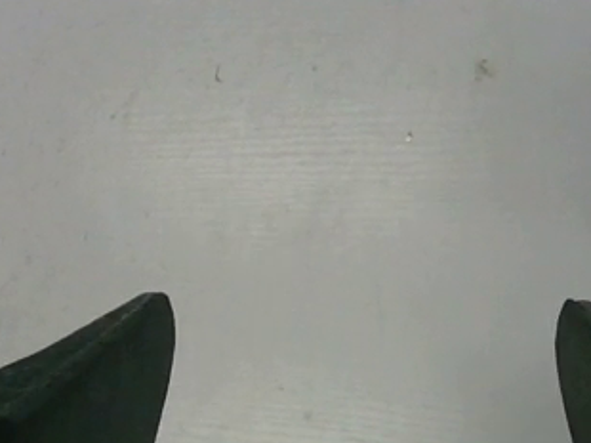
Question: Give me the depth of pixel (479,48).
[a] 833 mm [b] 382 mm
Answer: b

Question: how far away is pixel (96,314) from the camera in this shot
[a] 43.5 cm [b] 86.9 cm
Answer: a

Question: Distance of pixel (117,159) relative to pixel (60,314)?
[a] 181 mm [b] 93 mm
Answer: b

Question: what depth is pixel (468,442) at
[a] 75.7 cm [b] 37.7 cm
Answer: b

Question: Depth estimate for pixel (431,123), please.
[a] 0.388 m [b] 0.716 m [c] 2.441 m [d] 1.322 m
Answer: a

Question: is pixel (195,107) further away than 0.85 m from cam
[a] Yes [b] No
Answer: b

